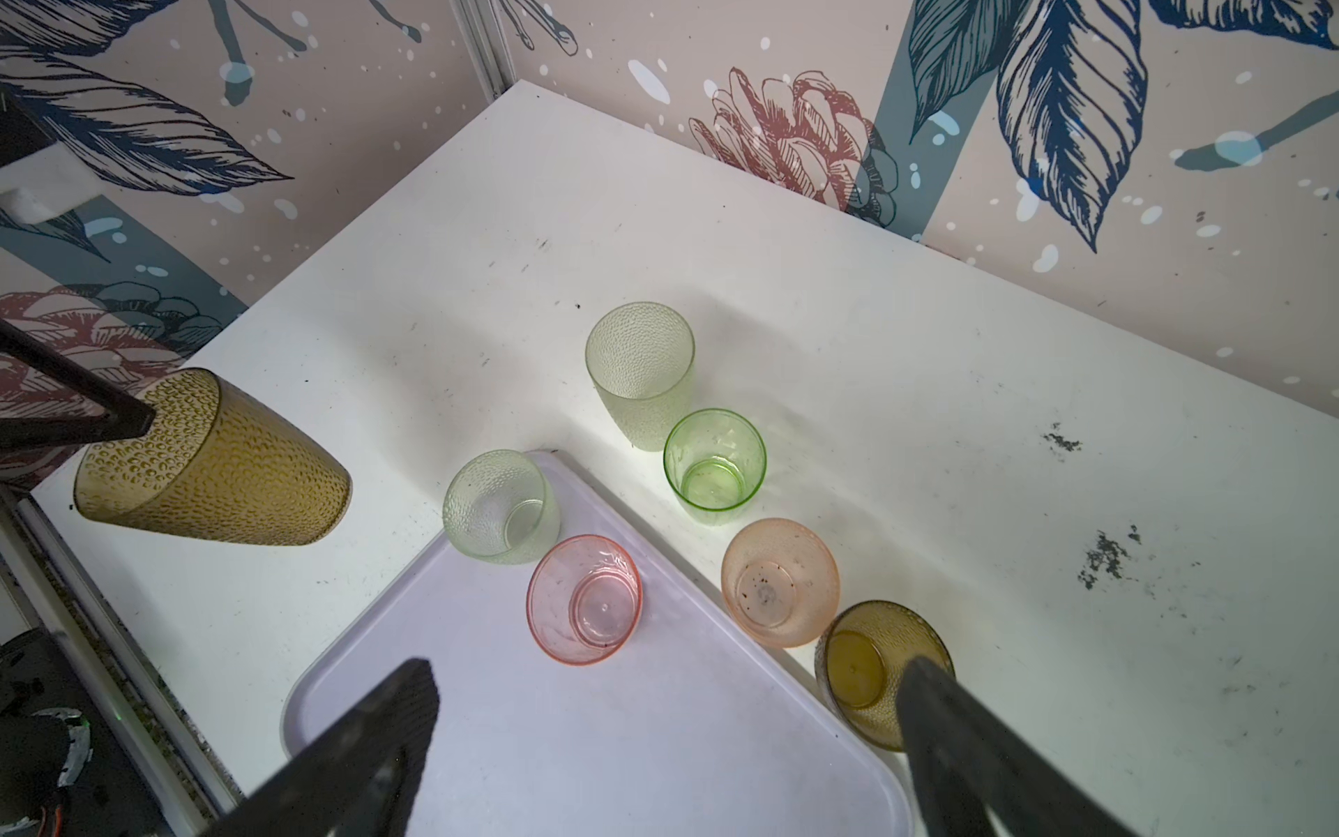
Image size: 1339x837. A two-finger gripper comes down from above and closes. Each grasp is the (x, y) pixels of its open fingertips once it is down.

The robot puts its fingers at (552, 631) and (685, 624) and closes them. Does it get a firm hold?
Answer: No

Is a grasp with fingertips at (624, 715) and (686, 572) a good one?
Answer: No

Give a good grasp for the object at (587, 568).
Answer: [[557, 672], [623, 538]]

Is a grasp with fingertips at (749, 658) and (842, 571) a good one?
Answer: Yes

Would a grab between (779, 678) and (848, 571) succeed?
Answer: Yes

